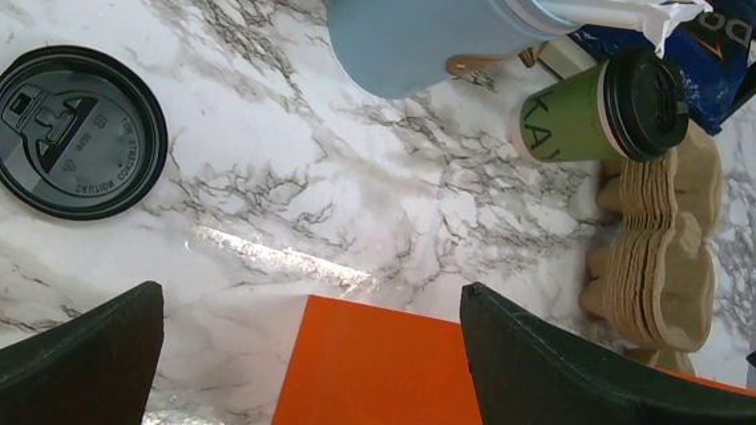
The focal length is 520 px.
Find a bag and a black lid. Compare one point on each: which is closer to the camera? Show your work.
Bag: pixel (710, 47), depth ≈ 49.1 cm
Black lid: pixel (75, 137), depth ≈ 28.6 cm
Depths: 28.6 < 49.1
Closer: black lid
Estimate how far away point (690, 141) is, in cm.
49.7
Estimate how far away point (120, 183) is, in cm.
29.9
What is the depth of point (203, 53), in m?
0.334
